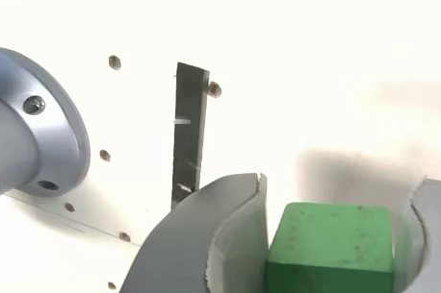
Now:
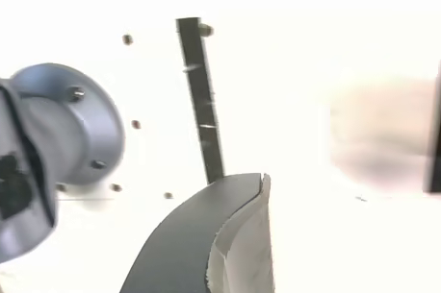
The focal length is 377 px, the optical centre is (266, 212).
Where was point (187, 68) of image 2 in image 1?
[177, 121]
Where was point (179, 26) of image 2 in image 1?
[180, 71]
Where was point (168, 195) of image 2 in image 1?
[125, 236]
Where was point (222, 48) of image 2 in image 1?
[225, 114]
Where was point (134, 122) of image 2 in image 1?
[103, 152]
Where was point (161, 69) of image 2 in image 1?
[146, 109]
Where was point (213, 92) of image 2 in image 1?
[200, 156]
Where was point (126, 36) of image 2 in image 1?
[114, 58]
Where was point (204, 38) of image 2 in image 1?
[207, 96]
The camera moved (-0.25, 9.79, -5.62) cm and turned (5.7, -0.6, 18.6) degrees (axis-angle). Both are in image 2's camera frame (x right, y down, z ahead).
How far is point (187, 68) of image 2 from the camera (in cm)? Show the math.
Same point in image 1: (177, 121)
Lens distortion: small
Without the rotation = (177, 121) rotated by (-5.7, 0.6, -18.6) degrees = (164, 191)
Disparity in y = 191 - 68 = 123 px
Pixels from centre = 191 - 212 = -21 px
Depth = (focal length * move down - pixels from centre * move ahead) / disparity = (377 * 9.79 - (-21) * (-5.62)) / 123 = (3690.83 - 118.02) / 123 = 3572.81 / 123 = 29.0 cm
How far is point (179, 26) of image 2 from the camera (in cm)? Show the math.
Same point in image 1: (180, 71)
Lens distortion: small
Without the rotation = (180, 71) rotated by (-5.7, 0.6, -18.6) degrees = (153, 145)
Disparity in y = 145 - 26 = 119 px
Pixels from centre = 145 - 212 = -67 px
Depth = (focal length * move down - pixels from centre * move ahead) / disparity = (377 * 9.79 - (-67) * (-5.62)) / 119 = (3690.83 - 376.54) / 119 = 3314.29 / 119 = 27.9 cm
